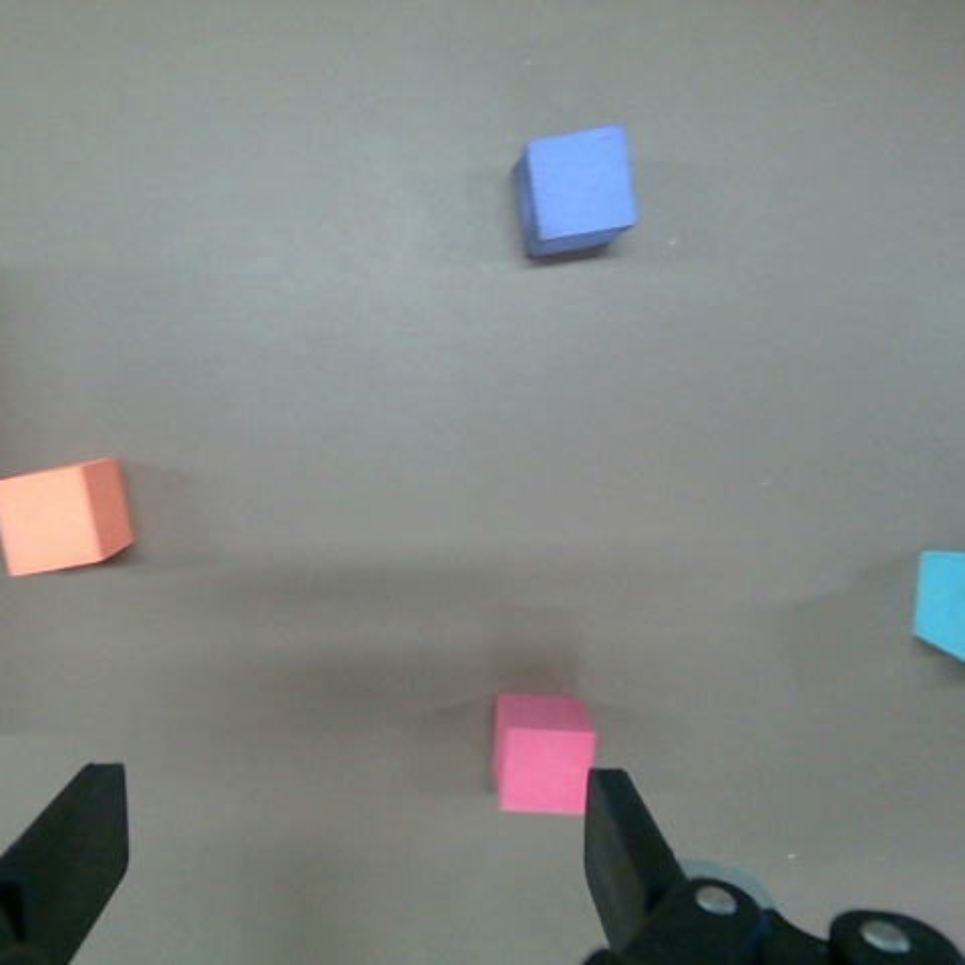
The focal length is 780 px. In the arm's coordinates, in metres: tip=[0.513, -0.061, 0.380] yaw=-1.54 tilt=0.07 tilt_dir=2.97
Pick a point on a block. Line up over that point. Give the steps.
Block: pixel (61, 517)
Spot straight below the gripper: (402, 491)
Error right in the image: about -0.213 m
Error up in the image: about -0.002 m
Image right, in the arm's axes = (cos(yaw), sin(yaw)) = (cos(-1.54), sin(-1.54)) = (0.031, -1.000)
Image up, in the arm's axes = (-sin(yaw), cos(yaw)) = (1.000, 0.031)
Move = error right * image right + error up * image up = -0.213 * (0.031, -1.000) + (-0.002) * (1.000, 0.031) = (-0.009, 0.213) m
New position = tip + move = (0.513, -0.061) + (-0.009, 0.213) = (0.504, 0.152) m
Distance to move = sqrt((-0.009)^2 + 0.213^2) = 0.213 m
Lined up already (within 0.02 m)? 0.213 >= 0.02, so no
